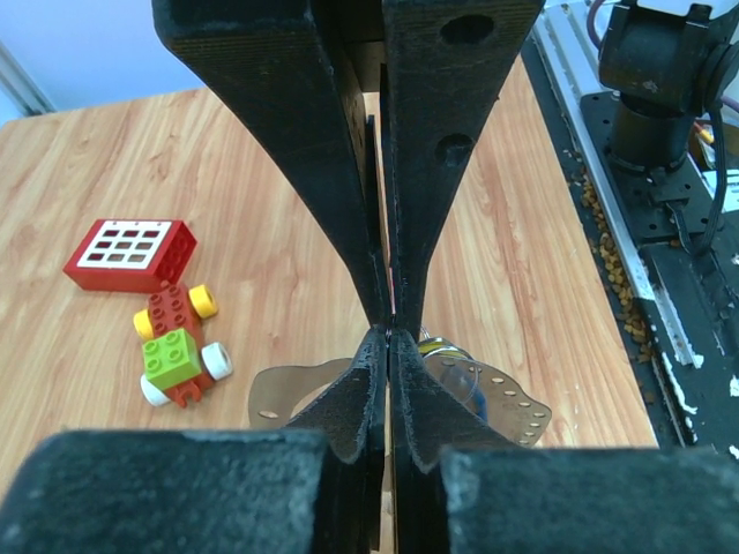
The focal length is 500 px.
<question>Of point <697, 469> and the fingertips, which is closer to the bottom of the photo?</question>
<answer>Point <697, 469>.</answer>
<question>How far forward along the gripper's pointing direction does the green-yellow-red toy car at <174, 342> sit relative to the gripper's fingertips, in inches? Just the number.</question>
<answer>4.3</answer>
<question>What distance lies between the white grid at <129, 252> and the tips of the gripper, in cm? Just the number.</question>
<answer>37.8</answer>
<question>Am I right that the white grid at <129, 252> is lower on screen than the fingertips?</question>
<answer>No.</answer>
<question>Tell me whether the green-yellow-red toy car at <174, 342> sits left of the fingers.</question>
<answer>Yes.</answer>
